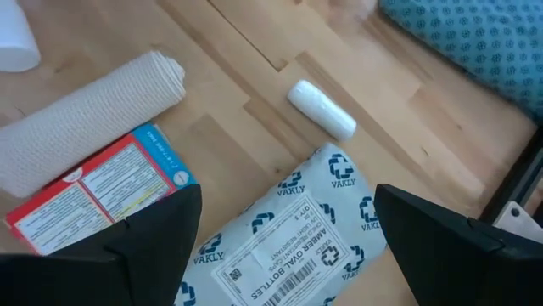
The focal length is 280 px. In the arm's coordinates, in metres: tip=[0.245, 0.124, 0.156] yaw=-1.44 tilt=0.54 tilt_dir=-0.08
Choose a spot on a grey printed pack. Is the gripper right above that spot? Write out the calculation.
Grey printed pack: at (284, 242)
Spot straight below the gripper: (264, 200)
Error right in the image ~ 0.017 m
Error up in the image ~ -0.033 m
Image right, in the arm's axes = (cos(yaw), sin(yaw)) = (cos(-1.44), sin(-1.44)) = (0.130, -0.991)
Image up, in the arm's axes = (-sin(yaw), cos(yaw)) = (0.991, 0.130)
Move = error right * image right + error up * image up = 0.017 * (0.130, -0.991) + (-0.033) * (0.991, 0.130) = (-0.030, -0.021) m
Goal = tip + move = (0.245, 0.124) + (-0.030, -0.021) = (0.215, 0.103) m
Distance to move = sqrt((-0.030)**2 + (-0.021)**2) = 0.037 m
Lined up (within 0.02 m)? 0.037 >= 0.02, so no
